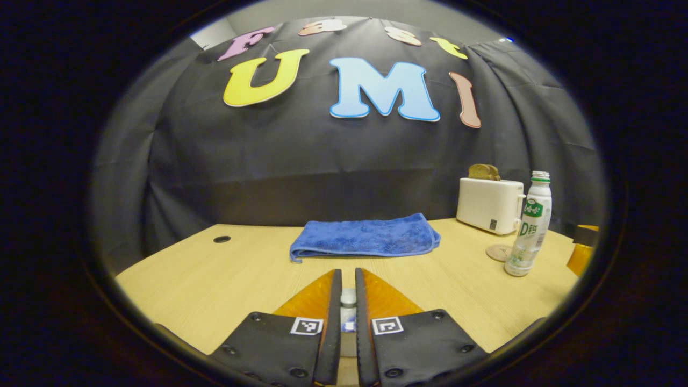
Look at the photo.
1. whats closer to the camera pixel column 203, row 220 or pixel column 228, row 258
Pixel column 228, row 258
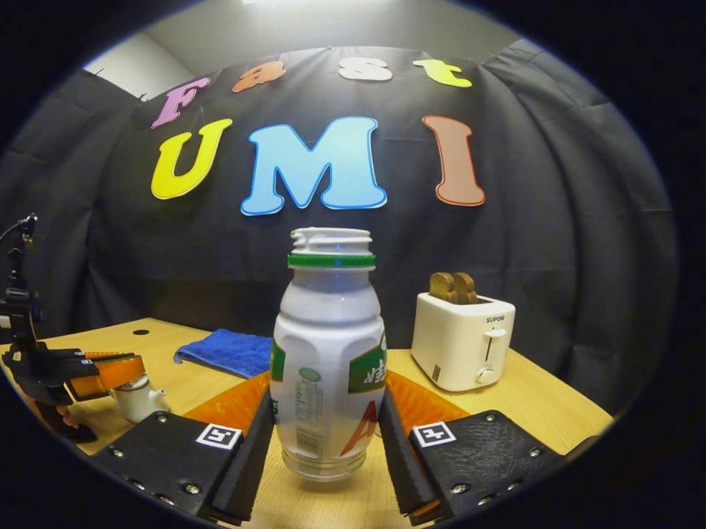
2. whats closer to the camera pixel column 415, row 123 or pixel column 333, row 268
Pixel column 333, row 268
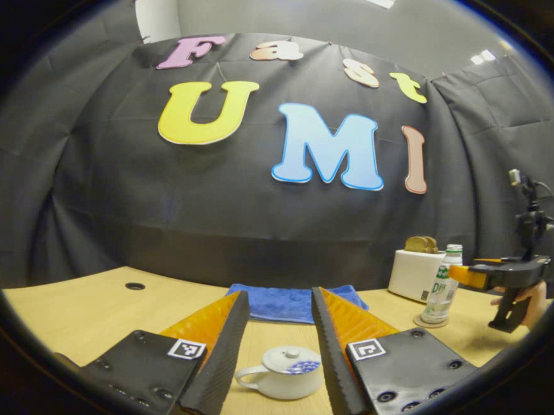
3. whats closer to the camera pixel column 126, row 264 or the blue towel at column 290, row 302
The blue towel at column 290, row 302
